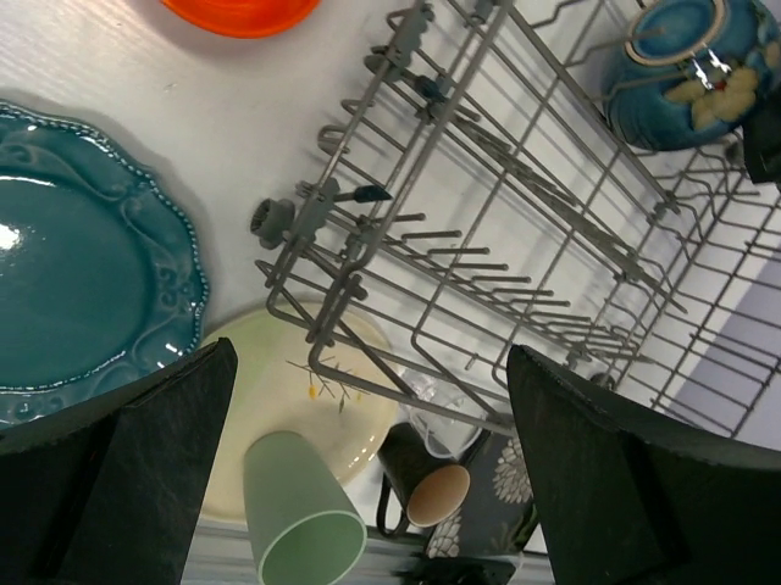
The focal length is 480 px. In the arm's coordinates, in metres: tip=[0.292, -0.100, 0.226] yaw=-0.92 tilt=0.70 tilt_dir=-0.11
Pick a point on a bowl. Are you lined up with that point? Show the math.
Bowl: pixel (698, 61)
Where the gripper would land if lowered straight down: (220, 213)
Gap right in the image: about 0.301 m
Gap up in the image: about 0.099 m
Image right, in the arm's axes = (cos(yaw), sin(yaw)) = (cos(-0.92), sin(-0.92)) = (0.606, -0.796)
Image up, in the arm's axes = (-sin(yaw), cos(yaw)) = (0.796, 0.606)
Move = gap right * image right + gap up * image up = 0.301 * (0.606, -0.796) + 0.099 * (0.796, 0.606) = (0.261, -0.180) m
Target = tip + move = (0.292, -0.100) + (0.261, -0.180) = (0.553, -0.280) m
Distance to move = sqrt(0.261^2 + (-0.180)^2) = 0.317 m
Lined up (within 0.02 m)? 0.317 >= 0.02, so no
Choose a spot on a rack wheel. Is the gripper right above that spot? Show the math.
Rack wheel: pixel (272, 218)
Where the gripper would land if lowered straight down: (220, 213)
Gap right in the image: about 0.024 m
Gap up in the image: about 0.002 m
Image right, in the arm's axes = (cos(yaw), sin(yaw)) = (cos(-0.92), sin(-0.92)) = (0.606, -0.796)
Image up, in the arm's axes = (-sin(yaw), cos(yaw)) = (0.796, 0.606)
Move = gap right * image right + gap up * image up = 0.024 * (0.606, -0.796) + 0.002 * (0.796, 0.606) = (0.016, -0.018) m
Target = tip + move = (0.292, -0.100) + (0.016, -0.018) = (0.308, -0.118) m
Distance to move = sqrt(0.016^2 + (-0.018)^2) = 0.024 m
Lined up (within 0.02 m)? 0.024 >= 0.02, so no
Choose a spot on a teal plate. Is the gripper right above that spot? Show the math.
Teal plate: pixel (104, 289)
Where the gripper would land if lowered straight down: (220, 213)
Gap right in the image: about -0.077 m
Gap up in the image: about -0.039 m
Image right, in the arm's axes = (cos(yaw), sin(yaw)) = (cos(-0.92), sin(-0.92)) = (0.606, -0.796)
Image up, in the arm's axes = (-sin(yaw), cos(yaw)) = (0.796, 0.606)
Move = gap right * image right + gap up * image up = -0.077 * (0.606, -0.796) + (-0.039) * (0.796, 0.606) = (-0.078, 0.038) m
Target = tip + move = (0.292, -0.100) + (-0.078, 0.038) = (0.214, -0.062) m
Distance to move = sqrt((-0.078)^2 + 0.038^2) = 0.087 m
Lined up (within 0.02 m)? 0.087 >= 0.02, so no
